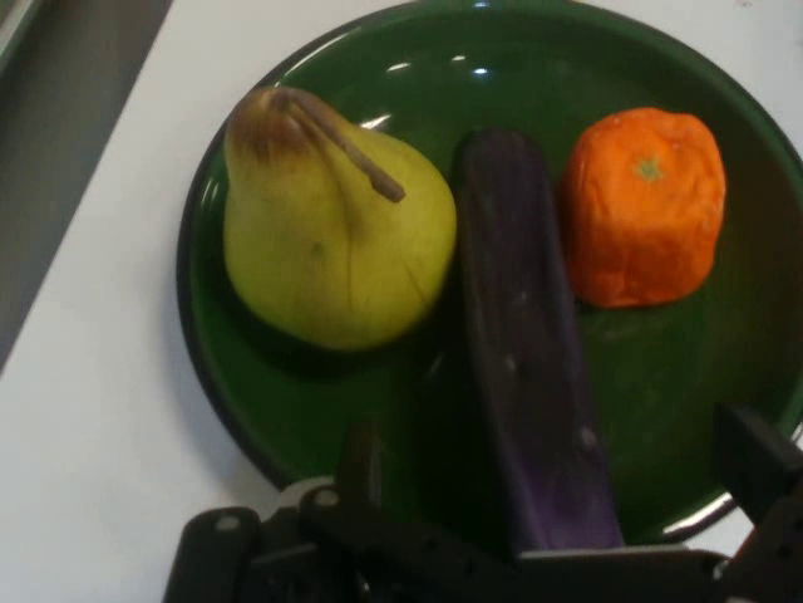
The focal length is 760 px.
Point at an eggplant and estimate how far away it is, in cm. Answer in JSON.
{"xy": [531, 371], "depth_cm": 22.4}
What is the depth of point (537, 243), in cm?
24.6
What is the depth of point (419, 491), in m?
0.251
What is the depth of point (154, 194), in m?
0.309
